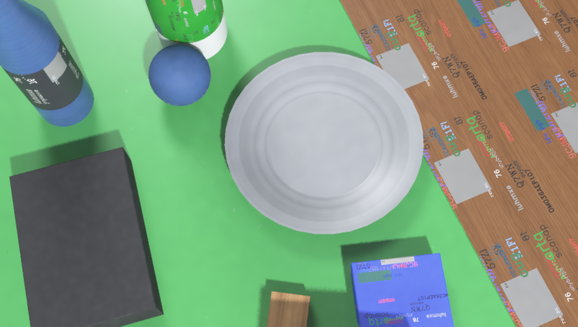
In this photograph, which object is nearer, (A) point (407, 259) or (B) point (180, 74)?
(A) point (407, 259)

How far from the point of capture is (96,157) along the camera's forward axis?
0.708 meters

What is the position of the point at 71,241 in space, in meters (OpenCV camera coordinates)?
(-0.205, 0.074, 0.677)

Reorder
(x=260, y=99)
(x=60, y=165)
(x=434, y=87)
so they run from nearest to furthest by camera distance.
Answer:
(x=60, y=165)
(x=260, y=99)
(x=434, y=87)

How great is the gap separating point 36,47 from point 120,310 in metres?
0.247

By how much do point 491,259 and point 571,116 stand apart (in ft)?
1.154

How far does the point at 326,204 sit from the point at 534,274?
773mm

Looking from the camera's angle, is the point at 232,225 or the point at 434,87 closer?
the point at 232,225

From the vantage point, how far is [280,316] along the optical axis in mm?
666

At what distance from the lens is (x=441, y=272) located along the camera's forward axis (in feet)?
2.186

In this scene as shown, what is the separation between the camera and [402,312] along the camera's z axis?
0.654 m

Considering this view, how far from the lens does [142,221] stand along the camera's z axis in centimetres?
71.2

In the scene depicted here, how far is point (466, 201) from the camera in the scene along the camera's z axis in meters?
1.399

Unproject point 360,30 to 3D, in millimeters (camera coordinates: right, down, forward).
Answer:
(153, -286, 1546)

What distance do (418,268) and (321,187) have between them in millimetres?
129

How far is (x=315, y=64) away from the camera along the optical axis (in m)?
0.765

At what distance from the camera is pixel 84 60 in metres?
0.793

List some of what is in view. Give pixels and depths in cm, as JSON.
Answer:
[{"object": "ball", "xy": [179, 75], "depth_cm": 71.5}, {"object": "box", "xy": [84, 244], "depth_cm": 67.5}, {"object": "plate", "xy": [324, 142], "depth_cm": 74.5}]
